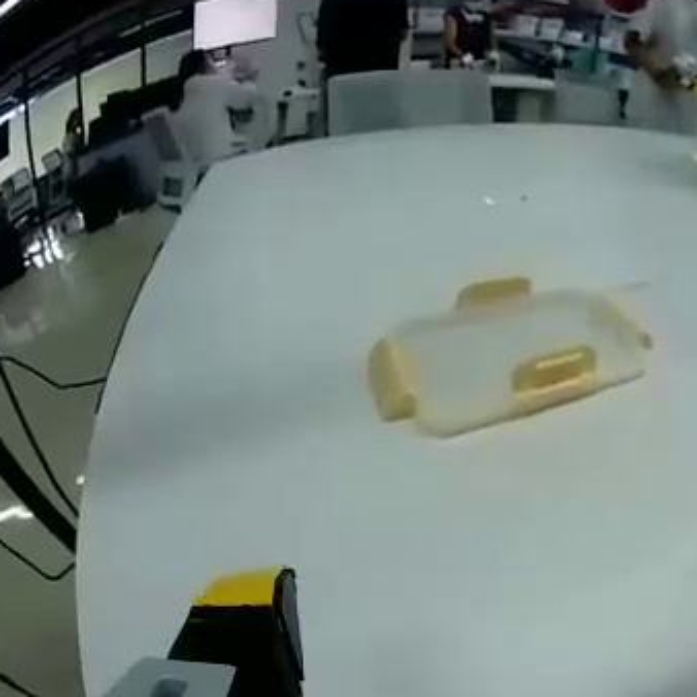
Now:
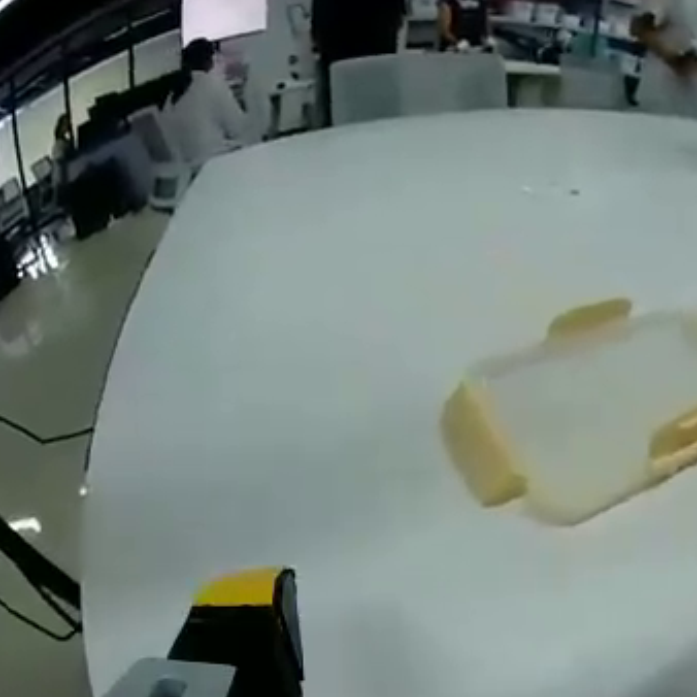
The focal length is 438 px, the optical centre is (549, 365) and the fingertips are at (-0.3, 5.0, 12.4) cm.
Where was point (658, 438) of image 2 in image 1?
[518, 374]
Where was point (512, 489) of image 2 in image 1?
[405, 410]
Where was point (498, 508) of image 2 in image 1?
[393, 423]
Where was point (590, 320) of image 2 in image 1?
[495, 294]
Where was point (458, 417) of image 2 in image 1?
[377, 360]
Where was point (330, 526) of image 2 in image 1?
[272, 459]
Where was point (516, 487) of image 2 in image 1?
[409, 409]
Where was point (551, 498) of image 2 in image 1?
[432, 417]
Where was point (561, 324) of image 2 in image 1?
[468, 294]
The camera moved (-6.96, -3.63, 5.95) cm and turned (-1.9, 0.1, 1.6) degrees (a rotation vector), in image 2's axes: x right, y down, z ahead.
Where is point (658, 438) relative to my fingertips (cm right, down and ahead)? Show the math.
Same point in image 1: (518, 374)
Lens distortion: small
Without the rotation = (518, 374) rotated by (1.9, -0.1, -1.6) degrees = (517, 360)
Shift in x = 517 - 658 = -141 px
Pixels from centre = 517 - 549 = -32 px
Depth = (focal length * move right - pixels from centre * move ahead) / shift = (438 * (-6.96) - (-32) * 5.95) / (-141) = (-3048.48 - (-190.4)) / (-141) = -2858.08 / (-141) = 20.3 cm
Right of the camera: about 5.2 cm
Down from the camera: about 3.5 cm
From the fingertips = (right, down, depth) - fingertips = (5.2, 3.5, 20.3) - (-0.3, 5.0, 12.4) = (5.5, -1.5, 7.9) cm
Would closing now pinch that exact spot? no
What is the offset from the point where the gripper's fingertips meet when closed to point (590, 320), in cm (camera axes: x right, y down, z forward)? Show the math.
Same point in image 1: (495, 294)
Lens distortion: small
Without the rotation = (495, 294) rotated by (1.9, -0.1, -1.6) degrees = (492, 281)
Shift in x = 492 - 590 = -98 px
Pixels from centre = 492 - 549 = -57 px
Depth = (focal length * move right - pixels from centre * move ahead) / shift = (438 * (-6.96) - (-57) * 5.95) / (-98) = (-3048.48 - (-339.15)) / (-98) = -2709.33 / (-98) = 27.6 cm
Right of the camera = (x - centre x) * depth / focal length = (590 - 549) * 27.6 / 438 = 2.6 cm
Down from the camera = (y - centre y) * depth / focal length = (320 - 365) * 27.6 / 438 = -2.8 cm
From the fingertips = (right, down, depth) - fingertips = (2.6, -2.8, 27.6) - (-0.3, 5.0, 12.4) = (2.9, -7.8, 15.2) cm
Would closing now pinch that exact spot? no
